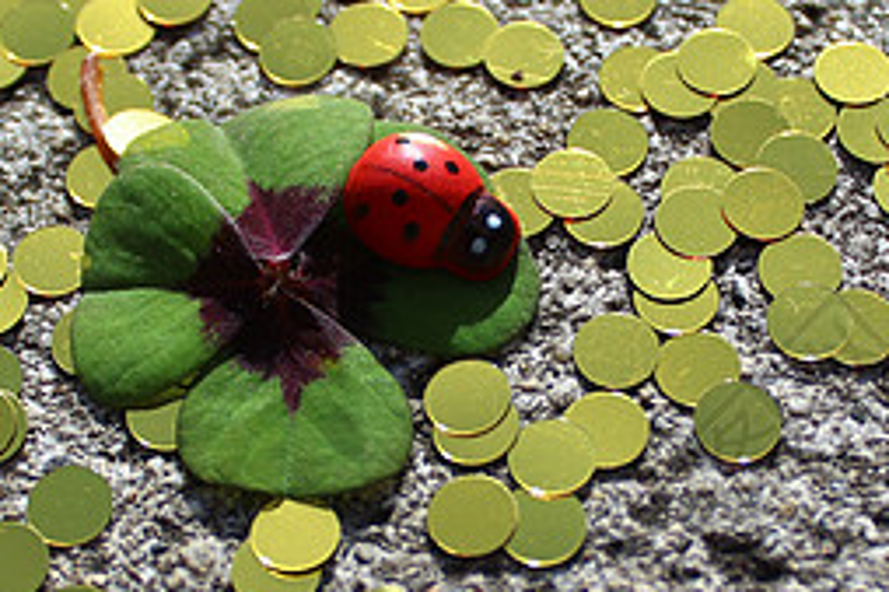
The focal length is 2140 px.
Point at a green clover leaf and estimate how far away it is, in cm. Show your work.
Pixel: (271, 299)
Opposite edges: (110, 187), (411, 418)
Size in the image = sqrt((411 - 110)**2 + (418 - 187)**2) = 379 px
True size ~ 2.7 cm
Depth = focal length * true size / size in the image = 2140 * 2.7 / 379 = 15.2 cm
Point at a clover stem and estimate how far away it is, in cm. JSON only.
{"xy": [96, 106], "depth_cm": 16.3}
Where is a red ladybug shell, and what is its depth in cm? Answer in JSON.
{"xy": [407, 197], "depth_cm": 14.8}
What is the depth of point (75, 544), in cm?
14.9
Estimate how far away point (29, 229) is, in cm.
16.1
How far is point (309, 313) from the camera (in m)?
0.15
